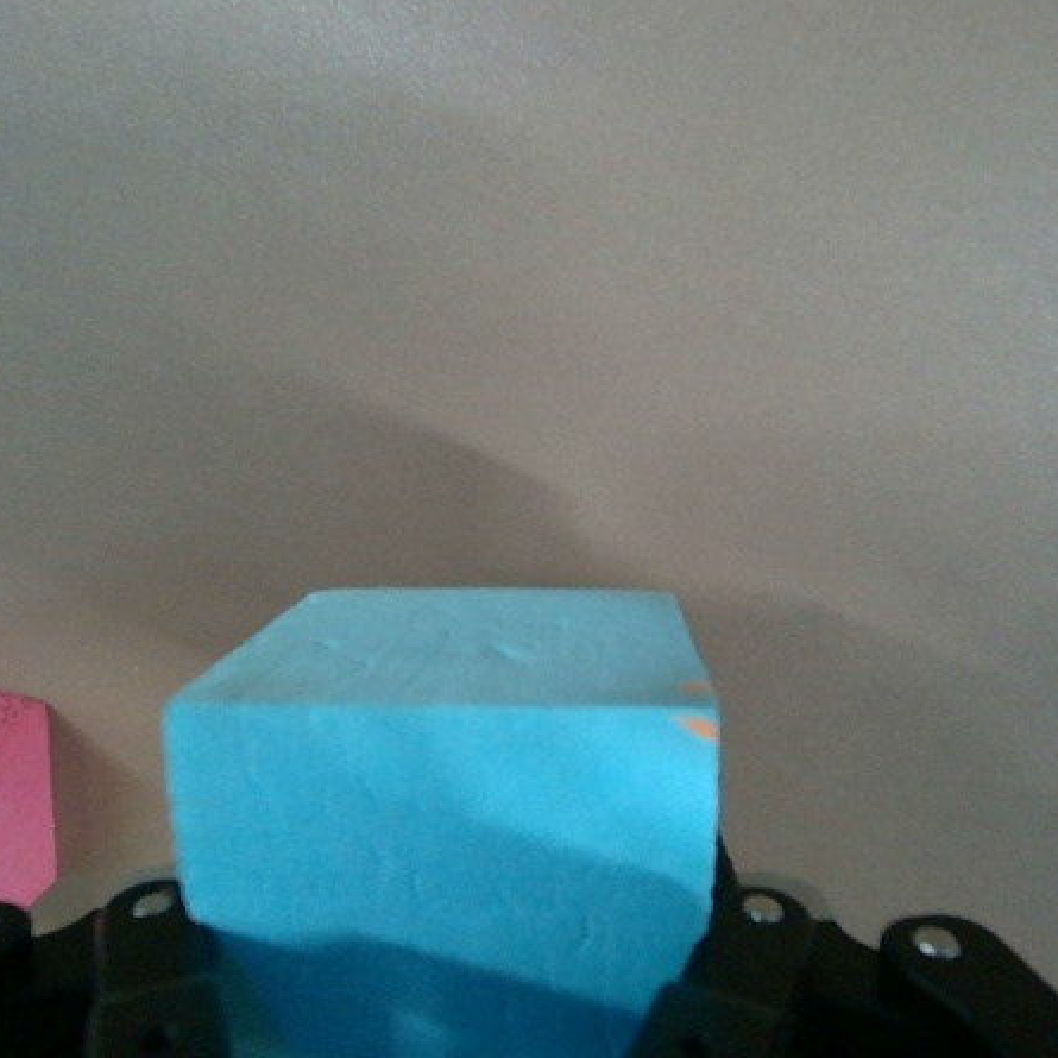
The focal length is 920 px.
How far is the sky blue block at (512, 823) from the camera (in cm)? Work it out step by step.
True size ≈ 5.7 cm
Opposite edges: (174, 823), (716, 823)
Size in pixels = 716 − 174 = 542 px
Depth = focal length × true size ÷ size in pixels = 920 × 5.7 ÷ 542 = 9.7 cm
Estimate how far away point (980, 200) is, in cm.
17.9
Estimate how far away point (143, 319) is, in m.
0.21
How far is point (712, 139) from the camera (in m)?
0.18
